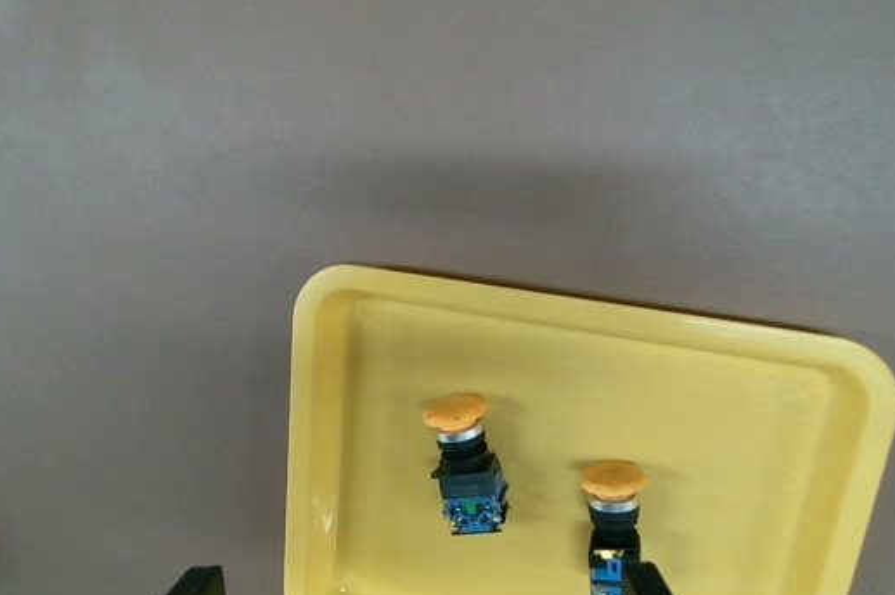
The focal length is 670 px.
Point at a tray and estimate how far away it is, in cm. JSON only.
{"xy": [759, 428], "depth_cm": 37.8}
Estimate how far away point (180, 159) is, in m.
0.434
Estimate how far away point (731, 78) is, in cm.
34.2
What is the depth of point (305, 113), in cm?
40.5
